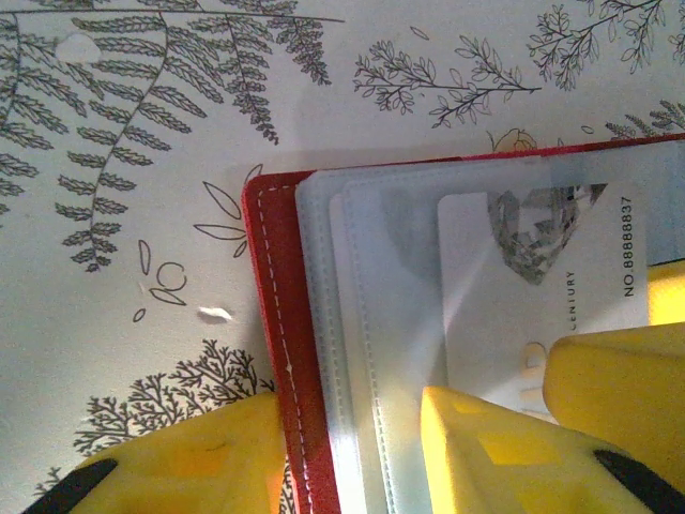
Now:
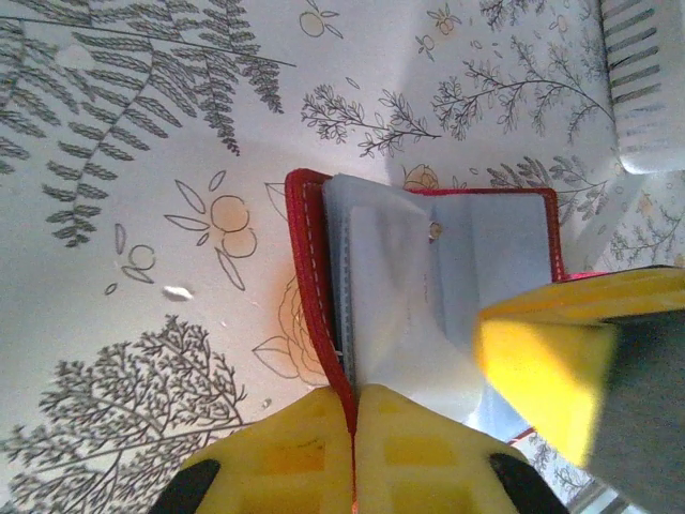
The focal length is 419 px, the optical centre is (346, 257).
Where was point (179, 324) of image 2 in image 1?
[219, 350]
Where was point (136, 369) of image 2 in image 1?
[174, 403]
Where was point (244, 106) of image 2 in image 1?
[281, 81]
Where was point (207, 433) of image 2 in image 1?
hidden
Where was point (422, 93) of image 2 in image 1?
[514, 34]
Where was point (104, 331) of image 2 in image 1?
[136, 362]
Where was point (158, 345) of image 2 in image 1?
[197, 374]
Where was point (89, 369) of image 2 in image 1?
[123, 405]
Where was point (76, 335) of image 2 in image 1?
[106, 369]
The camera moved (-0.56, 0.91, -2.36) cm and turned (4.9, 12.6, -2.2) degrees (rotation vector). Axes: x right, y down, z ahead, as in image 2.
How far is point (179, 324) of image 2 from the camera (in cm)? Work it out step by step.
In image 1: (219, 350)
Lens distortion: small
With the camera's turn undone = (219, 350) rotated by (-4.9, -12.6, 2.2) degrees = (100, 393)
Parallax in x = 100 − 179 = -79 px
Pixels from centre = 100 − 346 = -246 px
Depth = (focal length × move right − pixels from centre × move ahead) ÷ parallax = (419 × (-0.56) − (-246) × (-2.36)) ÷ (-79) = (-234.64 − 580.56) ÷ (-79) = -815.2 ÷ (-79) = 10.3 cm
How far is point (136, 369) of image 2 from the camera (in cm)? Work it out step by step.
In image 1: (174, 403)
Lens distortion: small
With the camera's turn undone = (174, 403) rotated by (-4.9, -12.6, 2.2) degrees = (36, 458)
Parallax in x = 36 − 136 = -100 px
Pixels from centre = 36 − 346 = -310 px
Depth = (focal length × move right − pixels from centre × move ahead) ÷ parallax = (419 × (-0.56) − (-310) × (-2.36)) ÷ (-100) = (-234.64 − 731.6) ÷ (-100) = -966.24 ÷ (-100) = 9.7 cm
